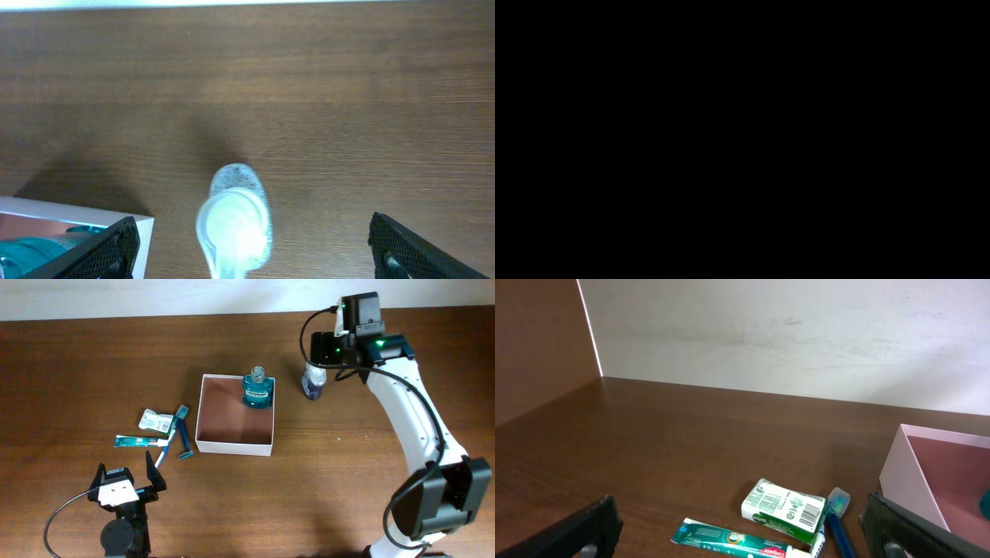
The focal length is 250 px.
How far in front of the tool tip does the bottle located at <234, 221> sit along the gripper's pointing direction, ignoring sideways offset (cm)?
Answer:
2.7
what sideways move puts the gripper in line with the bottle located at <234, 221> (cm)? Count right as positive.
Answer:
-0.5
